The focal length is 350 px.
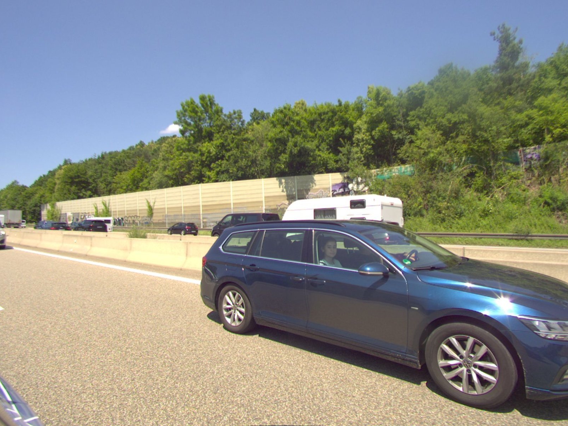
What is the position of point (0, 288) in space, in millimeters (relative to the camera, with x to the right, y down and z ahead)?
(-6226, 1608, 7776)

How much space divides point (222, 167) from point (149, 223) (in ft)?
52.6

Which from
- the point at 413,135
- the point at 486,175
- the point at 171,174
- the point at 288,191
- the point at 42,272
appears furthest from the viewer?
the point at 171,174

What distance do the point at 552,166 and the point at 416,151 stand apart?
34.2 feet

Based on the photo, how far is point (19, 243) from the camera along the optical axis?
2169 cm

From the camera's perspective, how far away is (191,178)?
51.2 metres

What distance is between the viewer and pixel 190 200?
45.4 metres

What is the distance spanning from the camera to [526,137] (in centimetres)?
3058

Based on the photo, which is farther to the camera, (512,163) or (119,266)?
(512,163)

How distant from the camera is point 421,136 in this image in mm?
33737

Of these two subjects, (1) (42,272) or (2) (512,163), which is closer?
(1) (42,272)

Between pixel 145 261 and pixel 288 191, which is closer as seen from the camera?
pixel 145 261

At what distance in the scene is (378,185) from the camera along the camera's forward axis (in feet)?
112

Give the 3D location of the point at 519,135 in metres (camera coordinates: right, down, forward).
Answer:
(20.30, -6.51, 30.54)

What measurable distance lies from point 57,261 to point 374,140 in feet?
122

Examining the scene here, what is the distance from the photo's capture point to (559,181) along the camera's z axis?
28.7 metres

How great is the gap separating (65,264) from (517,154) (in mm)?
34761

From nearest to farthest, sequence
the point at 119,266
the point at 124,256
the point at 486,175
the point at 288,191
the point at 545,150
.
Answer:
the point at 119,266 → the point at 124,256 → the point at 545,150 → the point at 486,175 → the point at 288,191

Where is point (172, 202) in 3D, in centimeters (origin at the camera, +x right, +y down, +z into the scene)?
(-1513, -133, 4804)

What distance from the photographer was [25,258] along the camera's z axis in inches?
562

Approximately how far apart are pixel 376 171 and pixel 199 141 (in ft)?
85.4

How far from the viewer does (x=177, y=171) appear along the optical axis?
51.3m

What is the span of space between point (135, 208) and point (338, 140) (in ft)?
107
